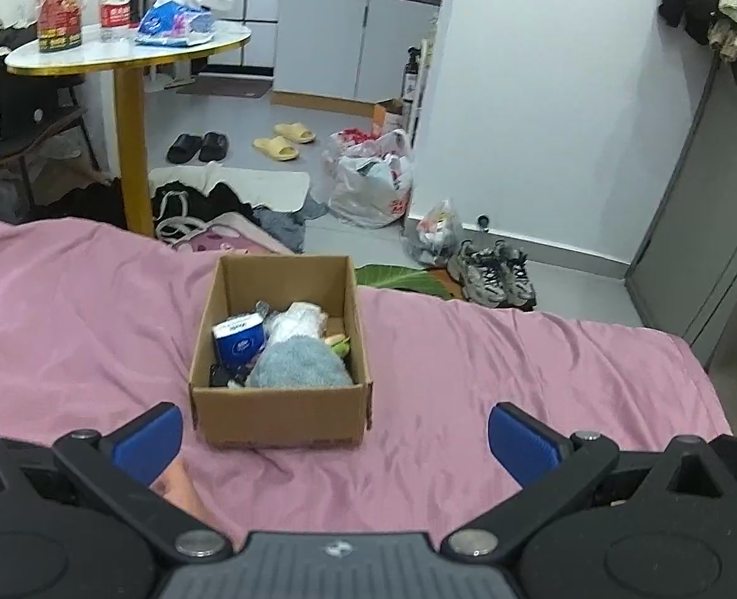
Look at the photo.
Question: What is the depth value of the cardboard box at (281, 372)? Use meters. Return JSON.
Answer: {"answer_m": 0.412}

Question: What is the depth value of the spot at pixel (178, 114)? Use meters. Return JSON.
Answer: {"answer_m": 2.266}

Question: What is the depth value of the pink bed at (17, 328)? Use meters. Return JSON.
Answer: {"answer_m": 0.470}

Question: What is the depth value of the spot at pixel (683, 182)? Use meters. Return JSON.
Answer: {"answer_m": 1.306}

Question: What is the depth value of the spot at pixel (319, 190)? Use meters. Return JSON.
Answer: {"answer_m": 1.764}

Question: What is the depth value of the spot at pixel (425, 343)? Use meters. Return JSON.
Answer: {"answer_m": 0.581}

